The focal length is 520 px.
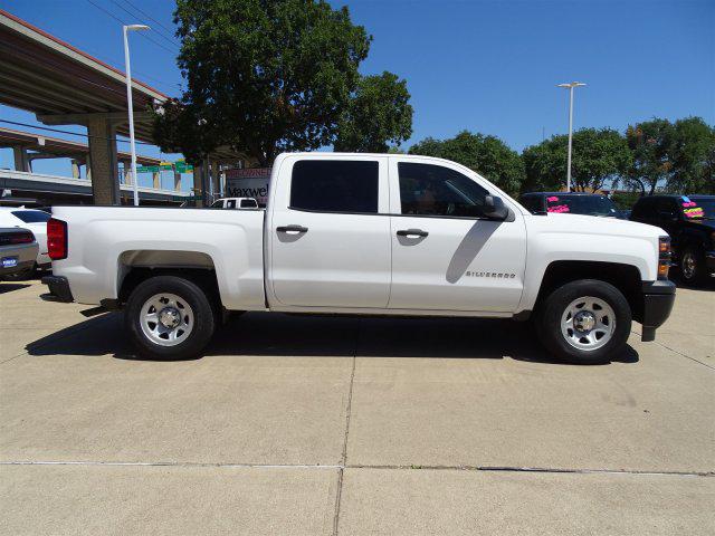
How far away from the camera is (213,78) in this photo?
2077cm

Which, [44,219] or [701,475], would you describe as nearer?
[701,475]

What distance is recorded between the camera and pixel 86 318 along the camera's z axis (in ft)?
23.7

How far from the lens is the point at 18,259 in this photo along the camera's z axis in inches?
370

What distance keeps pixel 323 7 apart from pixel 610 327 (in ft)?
68.9

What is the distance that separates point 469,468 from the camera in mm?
3244

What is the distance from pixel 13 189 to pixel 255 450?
77033 mm

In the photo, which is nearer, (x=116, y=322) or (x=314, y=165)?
(x=314, y=165)

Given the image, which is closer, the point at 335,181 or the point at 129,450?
the point at 129,450

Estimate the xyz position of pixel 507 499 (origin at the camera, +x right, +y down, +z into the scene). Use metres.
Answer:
(0.85, 1.31, 2.91)

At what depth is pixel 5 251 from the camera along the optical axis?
29.8 ft

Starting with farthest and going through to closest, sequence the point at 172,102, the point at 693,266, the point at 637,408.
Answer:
the point at 172,102, the point at 693,266, the point at 637,408

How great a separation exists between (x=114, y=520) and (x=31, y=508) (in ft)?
1.68

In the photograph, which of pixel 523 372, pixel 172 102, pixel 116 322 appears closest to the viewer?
pixel 523 372

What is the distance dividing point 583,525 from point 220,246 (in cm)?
375

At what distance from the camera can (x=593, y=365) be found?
521cm

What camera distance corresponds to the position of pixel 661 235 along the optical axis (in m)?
5.07

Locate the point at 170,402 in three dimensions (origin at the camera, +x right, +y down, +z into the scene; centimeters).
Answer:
(-153, 110, 422)

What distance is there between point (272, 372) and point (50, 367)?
222 centimetres

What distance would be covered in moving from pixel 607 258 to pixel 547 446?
2.24 m

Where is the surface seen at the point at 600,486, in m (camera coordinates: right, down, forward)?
(1.44, 1.29, 3.05)

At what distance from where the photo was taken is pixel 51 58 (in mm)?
24516

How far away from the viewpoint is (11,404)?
4199 mm
